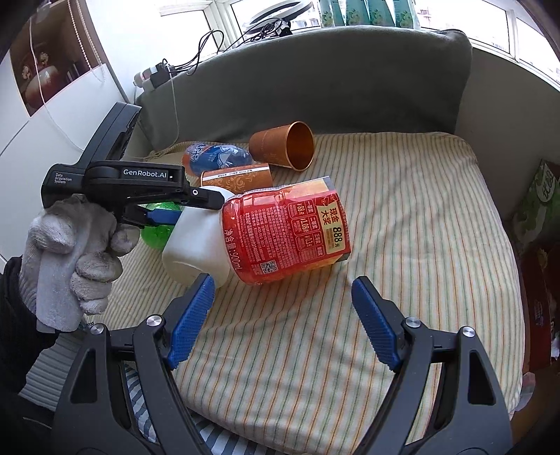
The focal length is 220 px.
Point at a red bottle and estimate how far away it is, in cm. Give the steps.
Pixel: (287, 235)
Edges: (225, 245), (345, 217)
Size in the image = sqrt((345 - 225)**2 + (245 - 217)**2) = 123 px
Actual size ~ 9.4 cm
Distance = focal length * actual size / size in the image = 220 * 9.4 / 123 = 16.8 cm
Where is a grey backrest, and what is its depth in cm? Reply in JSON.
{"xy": [315, 77], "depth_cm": 32.6}
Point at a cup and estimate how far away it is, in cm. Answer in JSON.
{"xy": [238, 178], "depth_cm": 24.4}
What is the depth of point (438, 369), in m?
0.107
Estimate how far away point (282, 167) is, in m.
0.329
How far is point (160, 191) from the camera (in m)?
0.142
